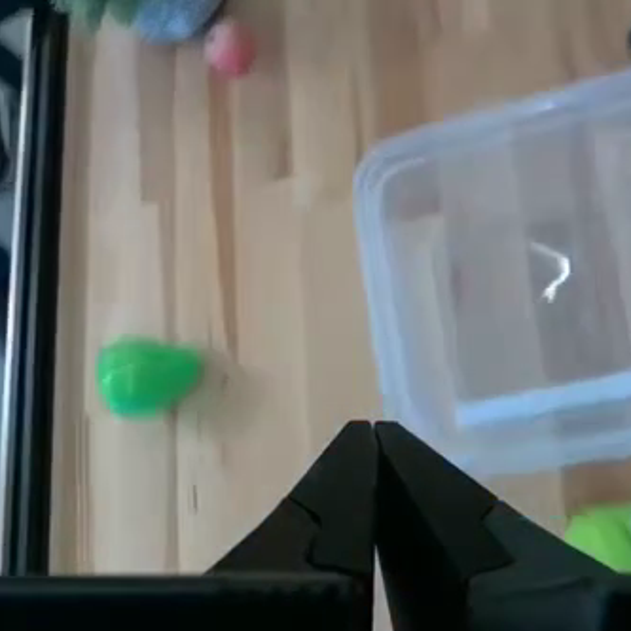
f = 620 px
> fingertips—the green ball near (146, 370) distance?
11.1 in.
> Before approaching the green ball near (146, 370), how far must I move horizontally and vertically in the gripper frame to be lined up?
4.7 in to the left / 3.3 in down.
